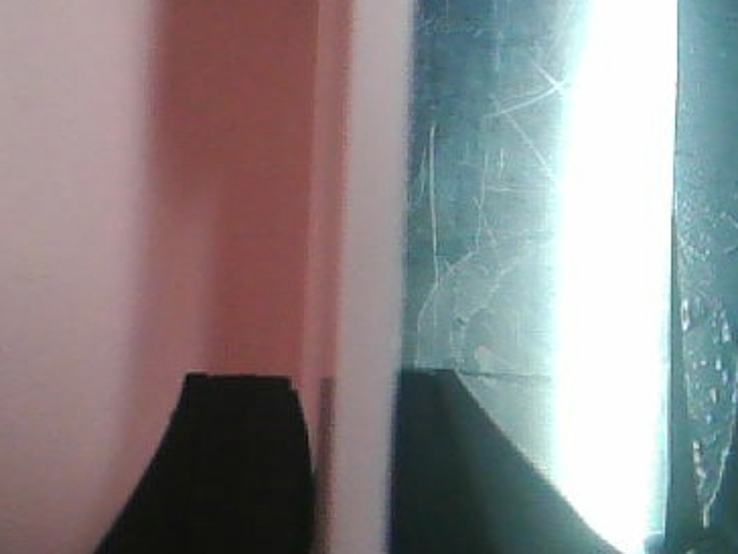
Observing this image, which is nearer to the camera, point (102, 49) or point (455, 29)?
point (102, 49)

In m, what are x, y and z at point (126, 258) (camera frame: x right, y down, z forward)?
(-0.047, -0.003, 0.193)

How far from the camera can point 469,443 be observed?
96 mm

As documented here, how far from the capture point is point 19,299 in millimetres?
191

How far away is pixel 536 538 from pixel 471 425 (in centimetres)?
1.9

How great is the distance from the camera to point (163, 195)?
7.67 inches

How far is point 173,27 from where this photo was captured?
7.60 inches

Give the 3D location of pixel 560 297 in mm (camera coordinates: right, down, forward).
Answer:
(41, 4, 221)

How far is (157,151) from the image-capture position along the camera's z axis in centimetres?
19.4

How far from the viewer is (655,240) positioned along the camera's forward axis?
8.76 inches

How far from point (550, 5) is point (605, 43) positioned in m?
0.015

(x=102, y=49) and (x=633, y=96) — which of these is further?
(x=633, y=96)

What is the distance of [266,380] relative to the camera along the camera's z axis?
10.9 centimetres

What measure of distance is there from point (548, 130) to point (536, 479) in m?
0.145

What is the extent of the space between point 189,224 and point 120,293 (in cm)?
1.9

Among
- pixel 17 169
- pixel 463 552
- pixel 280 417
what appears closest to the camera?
pixel 463 552

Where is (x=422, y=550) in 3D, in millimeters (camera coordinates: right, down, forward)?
(4, 21, 80)

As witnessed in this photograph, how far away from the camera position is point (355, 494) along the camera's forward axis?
8.3 cm

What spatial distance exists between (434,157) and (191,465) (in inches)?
5.72

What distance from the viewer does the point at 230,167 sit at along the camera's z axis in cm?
19.7

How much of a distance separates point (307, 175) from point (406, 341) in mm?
46

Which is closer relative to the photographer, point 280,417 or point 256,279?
point 280,417

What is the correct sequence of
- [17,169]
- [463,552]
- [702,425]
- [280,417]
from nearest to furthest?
[463,552] → [280,417] → [17,169] → [702,425]
